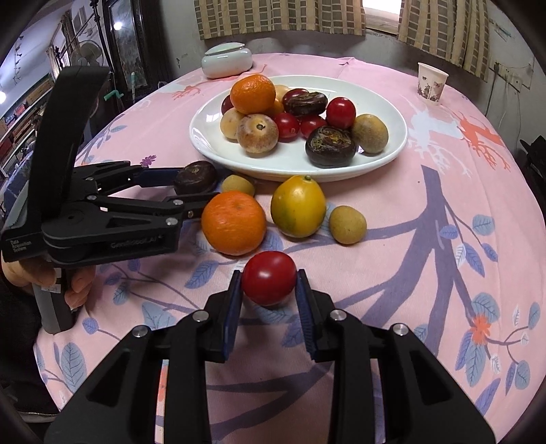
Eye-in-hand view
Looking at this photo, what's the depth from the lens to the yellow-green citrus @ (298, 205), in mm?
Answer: About 128 millimeters.
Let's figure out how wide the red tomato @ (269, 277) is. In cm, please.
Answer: I'd say 2.9 centimeters.
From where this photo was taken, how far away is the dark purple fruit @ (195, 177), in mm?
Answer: It's roughly 178 millimeters from the lens.
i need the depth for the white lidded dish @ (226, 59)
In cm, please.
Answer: The white lidded dish @ (226, 59) sits about 39.5 centimeters away.
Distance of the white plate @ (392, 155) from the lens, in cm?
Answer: It's 14.8 centimeters away.
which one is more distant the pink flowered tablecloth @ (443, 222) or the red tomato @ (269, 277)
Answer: I think the pink flowered tablecloth.
